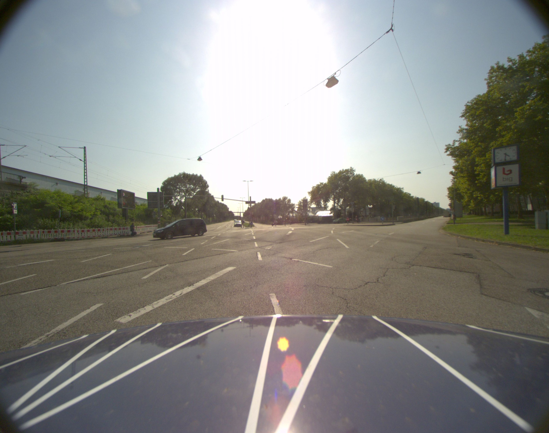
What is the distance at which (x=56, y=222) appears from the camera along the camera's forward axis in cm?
2018

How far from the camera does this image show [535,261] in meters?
6.68

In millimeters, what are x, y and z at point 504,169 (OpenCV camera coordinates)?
(13610, -2913, 11451)

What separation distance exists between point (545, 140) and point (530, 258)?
1881 cm

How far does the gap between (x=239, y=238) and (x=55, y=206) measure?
2144 cm

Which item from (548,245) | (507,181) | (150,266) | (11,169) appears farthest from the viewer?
(11,169)

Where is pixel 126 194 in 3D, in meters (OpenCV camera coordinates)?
(-22.99, -3.68, 29.83)

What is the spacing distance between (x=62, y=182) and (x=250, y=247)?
79471mm

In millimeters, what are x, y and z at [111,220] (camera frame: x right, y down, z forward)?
(-22148, 283, 26044)

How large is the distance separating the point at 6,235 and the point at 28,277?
1793 centimetres

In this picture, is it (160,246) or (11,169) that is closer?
(160,246)

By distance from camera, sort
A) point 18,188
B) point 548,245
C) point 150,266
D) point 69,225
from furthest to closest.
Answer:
point 18,188 > point 69,225 > point 548,245 > point 150,266

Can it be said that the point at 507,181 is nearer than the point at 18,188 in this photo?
Yes

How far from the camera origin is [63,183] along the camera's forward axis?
57693 millimetres

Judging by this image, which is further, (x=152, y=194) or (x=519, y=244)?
(x=152, y=194)

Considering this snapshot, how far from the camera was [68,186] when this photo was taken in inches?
2341

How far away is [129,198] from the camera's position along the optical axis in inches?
1198

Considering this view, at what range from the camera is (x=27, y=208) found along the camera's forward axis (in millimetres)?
19548

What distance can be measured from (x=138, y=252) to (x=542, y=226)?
28536 millimetres

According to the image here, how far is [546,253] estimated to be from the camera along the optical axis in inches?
297

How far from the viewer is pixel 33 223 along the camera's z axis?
18.5 metres

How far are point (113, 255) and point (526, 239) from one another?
68.5 ft

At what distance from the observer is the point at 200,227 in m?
17.6
